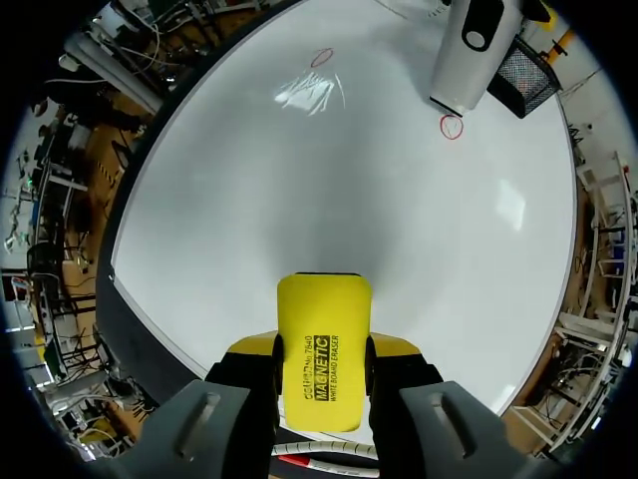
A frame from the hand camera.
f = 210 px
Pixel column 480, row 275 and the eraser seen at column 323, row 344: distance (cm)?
approximately 15.6 cm
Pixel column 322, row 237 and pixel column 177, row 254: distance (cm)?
approximately 14.6 cm
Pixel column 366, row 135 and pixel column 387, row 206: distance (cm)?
approximately 6.7 cm
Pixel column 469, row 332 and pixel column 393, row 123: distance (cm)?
approximately 20.7 cm
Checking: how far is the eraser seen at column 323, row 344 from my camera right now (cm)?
approximately 9.1 cm
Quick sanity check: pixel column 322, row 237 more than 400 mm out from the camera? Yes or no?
no
